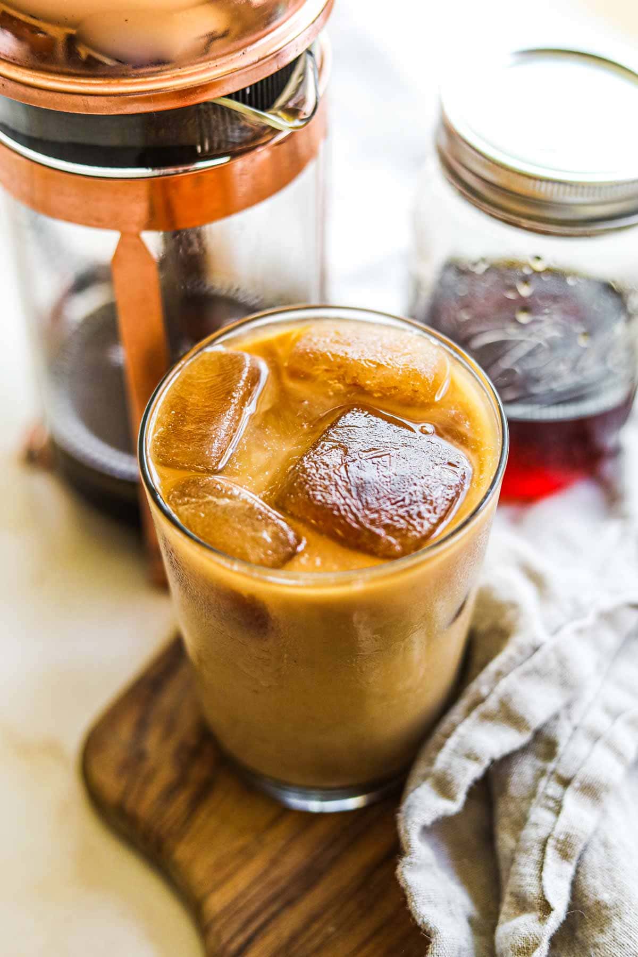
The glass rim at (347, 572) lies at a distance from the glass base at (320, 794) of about 10.0 cm.
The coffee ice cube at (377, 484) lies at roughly 37.9 cm from the camera.
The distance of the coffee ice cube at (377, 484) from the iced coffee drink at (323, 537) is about 1.8 cm.
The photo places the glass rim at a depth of 35.9 cm.
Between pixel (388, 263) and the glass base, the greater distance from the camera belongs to pixel (388, 263).
